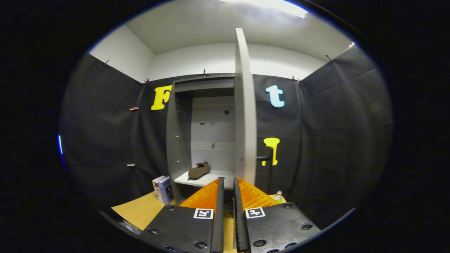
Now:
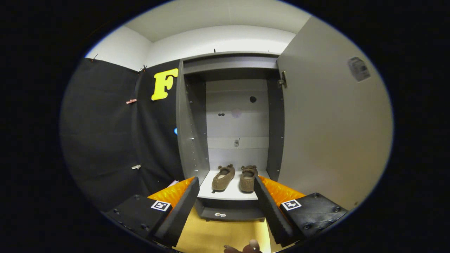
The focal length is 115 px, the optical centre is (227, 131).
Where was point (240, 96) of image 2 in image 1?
[217, 110]
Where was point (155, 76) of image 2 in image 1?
[155, 89]
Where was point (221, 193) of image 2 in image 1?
[195, 181]
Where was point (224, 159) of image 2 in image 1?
[203, 158]
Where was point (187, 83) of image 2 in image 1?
[177, 99]
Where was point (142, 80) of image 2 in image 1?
[144, 92]
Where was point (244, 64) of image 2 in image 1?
[212, 86]
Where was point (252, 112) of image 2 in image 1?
[225, 122]
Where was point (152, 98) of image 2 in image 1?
[152, 108]
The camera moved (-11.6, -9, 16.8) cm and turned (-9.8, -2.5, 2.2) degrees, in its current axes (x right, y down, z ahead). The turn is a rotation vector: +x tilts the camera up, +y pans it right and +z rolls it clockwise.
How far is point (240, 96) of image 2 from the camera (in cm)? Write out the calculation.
Match in image 1: (217, 110)
Lens distortion: too large to triangulate
Depth by eye ≈ 60.2 cm
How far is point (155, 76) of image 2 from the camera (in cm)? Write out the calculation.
Match in image 1: (155, 89)
Lens distortion: too large to triangulate
Depth by eye ≈ 74.8 cm
